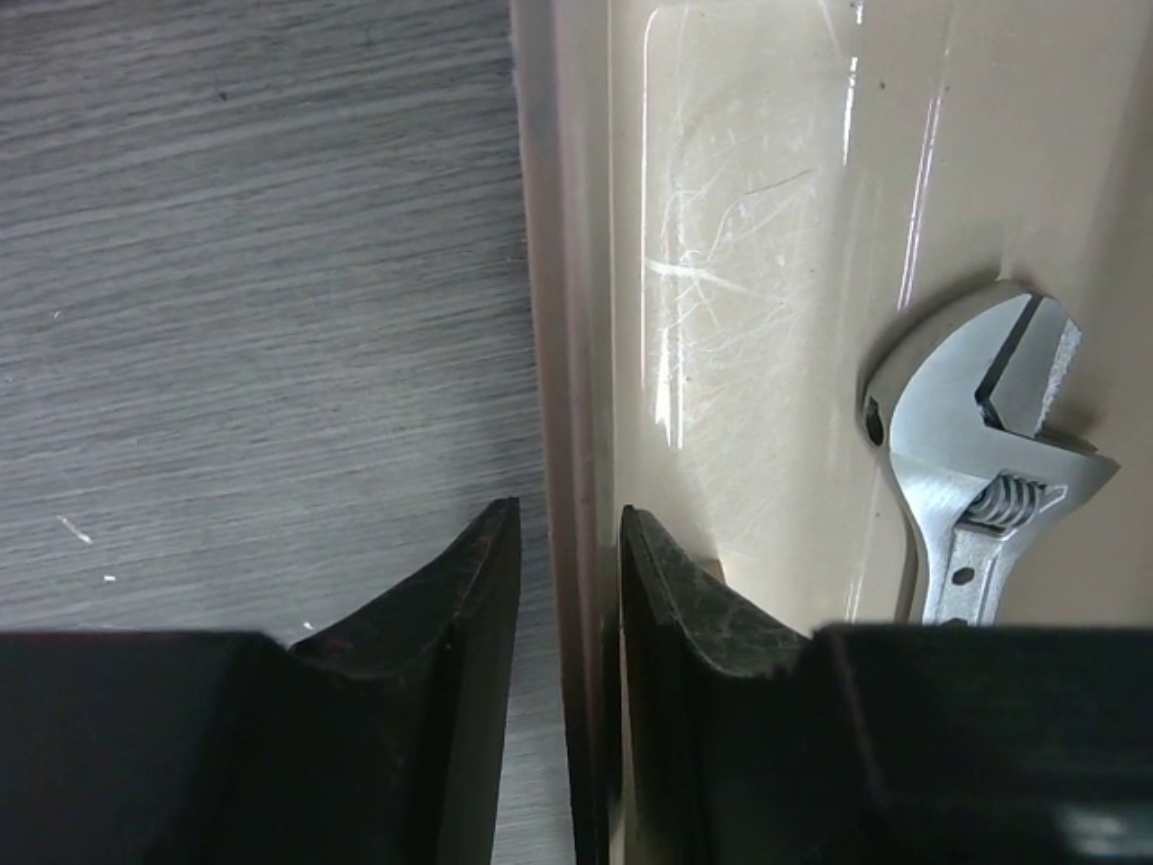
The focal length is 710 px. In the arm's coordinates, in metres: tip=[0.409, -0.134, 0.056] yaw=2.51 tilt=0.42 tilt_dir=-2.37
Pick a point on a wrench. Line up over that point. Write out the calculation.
Wrench: at (984, 451)
Spot straight below the gripper: (560, 454)
Error right in the picture ≈ 0.101 m
Error up in the picture ≈ 0.004 m
Picture right, in the arm's axes = (cos(yaw), sin(yaw)) = (cos(2.51), sin(2.51)) = (-0.807, 0.590)
Picture up, in the arm's axes = (-sin(yaw), cos(yaw)) = (-0.590, -0.807)
Move = error right × picture right + error up × picture up = 0.101 × (-0.807, 0.590) + 0.004 × (-0.590, -0.807) = (-0.084, 0.056) m
Target = tip + move = (0.409, -0.134) + (-0.084, 0.056) = (0.325, -0.078) m
Length of the move = √((-0.084)² + 0.056²) = 0.101 m
Lined up before the move (within 0.02 m)? 0.101 ≥ 0.02, so no
